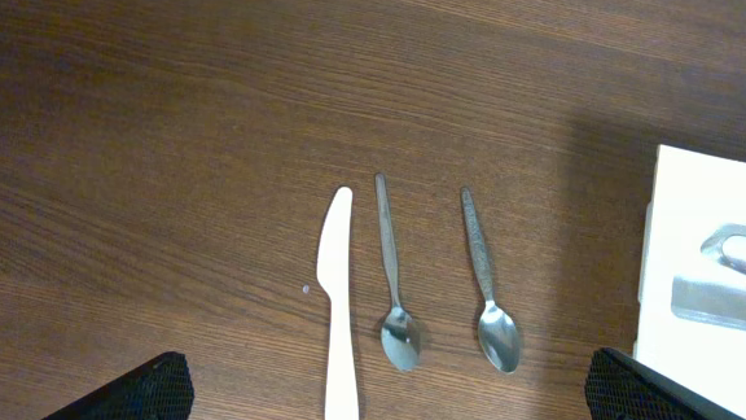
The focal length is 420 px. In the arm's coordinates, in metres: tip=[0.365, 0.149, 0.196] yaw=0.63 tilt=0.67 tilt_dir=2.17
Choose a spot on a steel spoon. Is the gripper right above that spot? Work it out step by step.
Steel spoon: at (400, 333)
Going straight down, the gripper lands at: (384, 335)
Offset right in the image ≈ 0.011 m
Offset up in the image ≈ 0.000 m
Image right, in the arm's axes = (cos(yaw), sin(yaw)) = (cos(0.63), sin(0.63)) = (0.808, 0.589)
Image up, in the arm's axes = (-sin(yaw), cos(yaw)) = (-0.589, 0.808)
Move = offset right × image right + offset up × image up = 0.011 × (0.808, 0.589) + 0.000 × (-0.589, 0.808) = (0.009, 0.006) m
Goal = tip + move = (0.365, 0.149) + (0.009, 0.006) = (0.374, 0.155) m
Length of the move = √(0.009² + 0.006²) = 0.011 m
Lined up (within 0.02 m)? 0.011 < 0.02, so yes
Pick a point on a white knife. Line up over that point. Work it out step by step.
White knife: at (332, 261)
Going straight down, the gripper lands at: (384, 335)
Offset right in the image ≈ -0.038 m
Offset up in the image ≈ 0.051 m
Image right, in the arm's axes = (cos(yaw), sin(yaw)) = (cos(0.63), sin(0.63)) = (0.808, 0.589)
Image up, in the arm's axes = (-sin(yaw), cos(yaw)) = (-0.589, 0.808)
Move = offset right × image right + offset up × image up = -0.038 × (0.808, 0.589) + 0.051 × (-0.589, 0.808) = (-0.061, 0.019) m
Goal = tip + move = (0.365, 0.149) + (-0.061, 0.019) = (0.304, 0.168) m
Length of the move = √((-0.061)² + 0.019²) = 0.064 m
Lined up before the move (within 0.02 m)? 0.064 ≥ 0.02, so no
